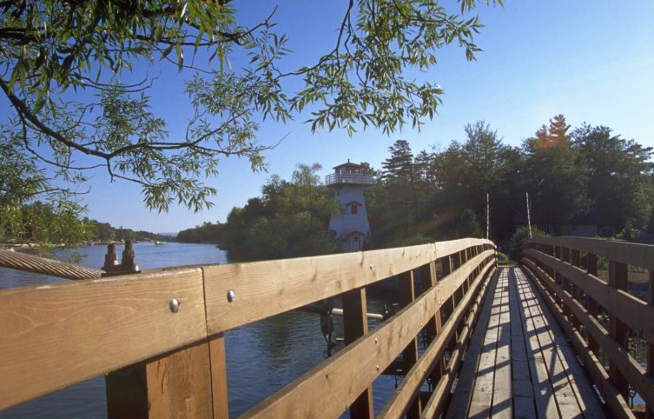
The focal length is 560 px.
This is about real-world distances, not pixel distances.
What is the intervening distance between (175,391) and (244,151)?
552 centimetres

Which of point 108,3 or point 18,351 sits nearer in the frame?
point 18,351

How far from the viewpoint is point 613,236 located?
181 feet

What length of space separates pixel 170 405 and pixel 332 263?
3.20 feet

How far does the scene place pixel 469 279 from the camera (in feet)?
27.9

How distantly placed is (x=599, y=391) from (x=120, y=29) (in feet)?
14.8

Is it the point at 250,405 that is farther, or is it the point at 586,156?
the point at 586,156

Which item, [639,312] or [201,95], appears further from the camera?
[201,95]

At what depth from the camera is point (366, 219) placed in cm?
6228

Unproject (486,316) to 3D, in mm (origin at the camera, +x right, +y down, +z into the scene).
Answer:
(2356, 1581, 8284)

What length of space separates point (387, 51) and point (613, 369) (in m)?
3.32

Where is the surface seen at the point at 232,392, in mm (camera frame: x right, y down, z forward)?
(-2159, 4166, 12767)

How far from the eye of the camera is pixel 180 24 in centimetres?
381

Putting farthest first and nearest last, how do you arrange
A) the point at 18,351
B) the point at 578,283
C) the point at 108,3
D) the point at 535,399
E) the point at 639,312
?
the point at 578,283 → the point at 535,399 → the point at 108,3 → the point at 639,312 → the point at 18,351

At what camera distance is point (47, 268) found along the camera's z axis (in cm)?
138

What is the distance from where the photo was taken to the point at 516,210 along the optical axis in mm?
54695

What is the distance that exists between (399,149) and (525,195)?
77.4ft

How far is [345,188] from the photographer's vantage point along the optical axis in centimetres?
6188

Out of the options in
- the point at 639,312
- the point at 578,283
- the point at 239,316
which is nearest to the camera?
the point at 239,316

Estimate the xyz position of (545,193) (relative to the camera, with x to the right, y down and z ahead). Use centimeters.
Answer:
(2104, -155, 5395)

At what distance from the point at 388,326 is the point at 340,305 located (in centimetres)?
1319

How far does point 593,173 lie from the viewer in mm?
60569

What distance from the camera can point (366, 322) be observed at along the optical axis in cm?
251
